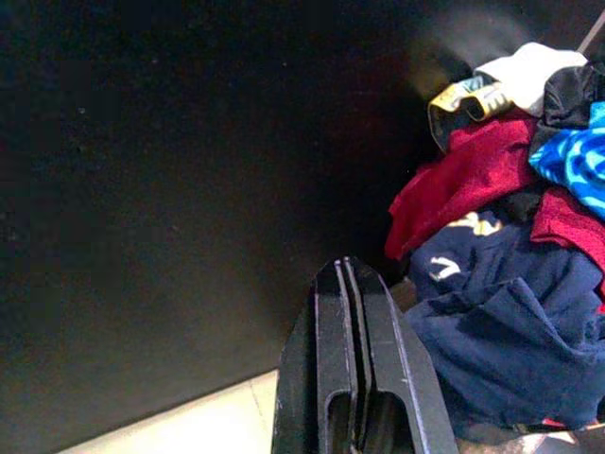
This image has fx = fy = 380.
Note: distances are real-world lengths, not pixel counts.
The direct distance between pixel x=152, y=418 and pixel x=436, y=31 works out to 79.6 centimeters.
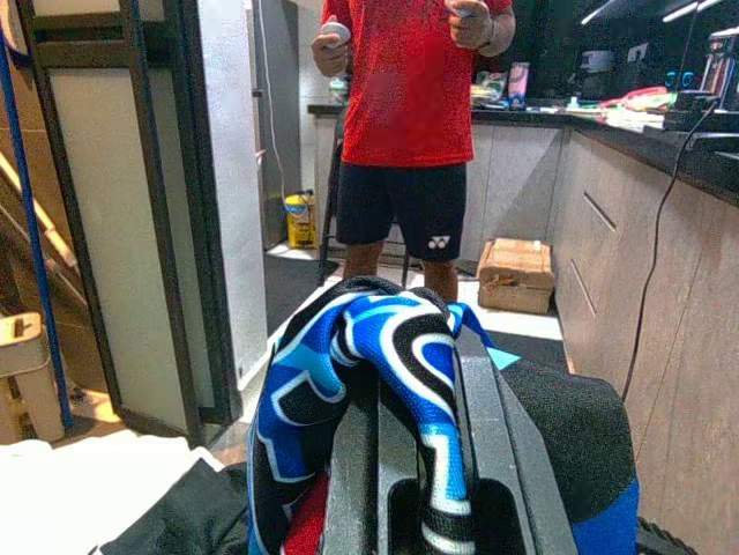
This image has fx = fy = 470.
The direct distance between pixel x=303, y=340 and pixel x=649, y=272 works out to 99.7 centimeters.
